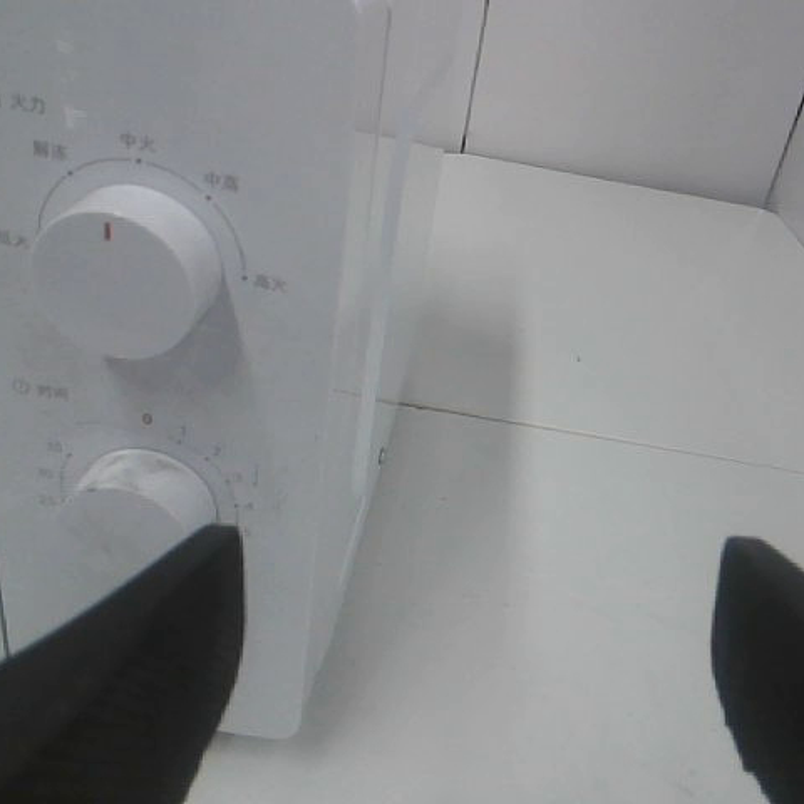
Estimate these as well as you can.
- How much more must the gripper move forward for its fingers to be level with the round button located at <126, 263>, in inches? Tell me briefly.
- Roughly 3.1 inches.
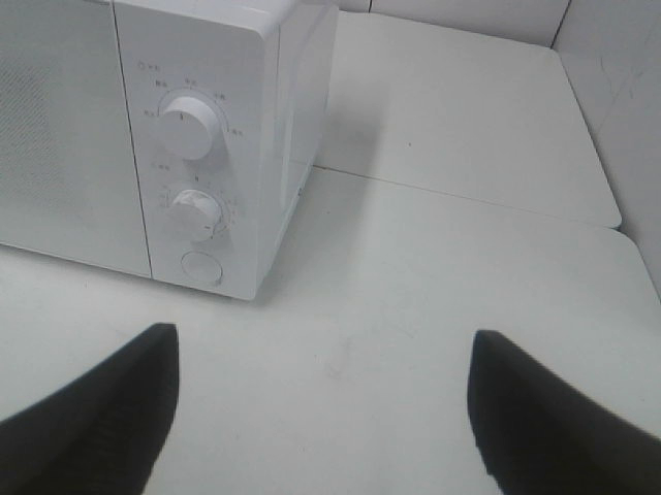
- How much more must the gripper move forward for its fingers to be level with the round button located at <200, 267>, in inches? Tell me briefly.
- Roughly 11.4 inches.
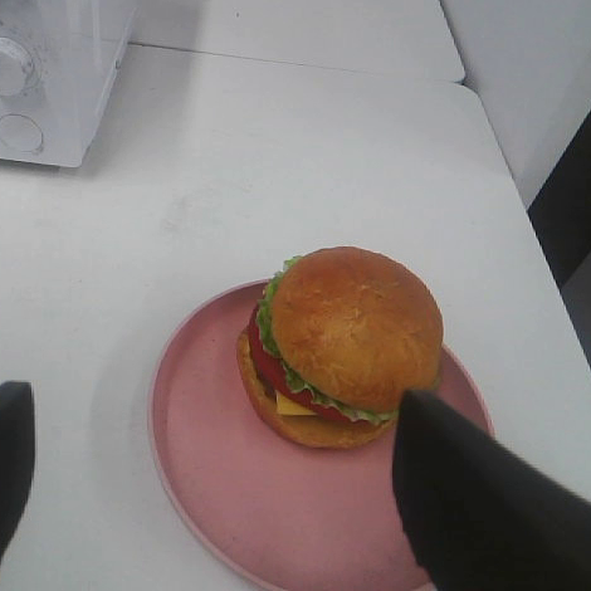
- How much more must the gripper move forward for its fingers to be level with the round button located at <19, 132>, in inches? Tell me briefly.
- Roughly 15.9 inches.
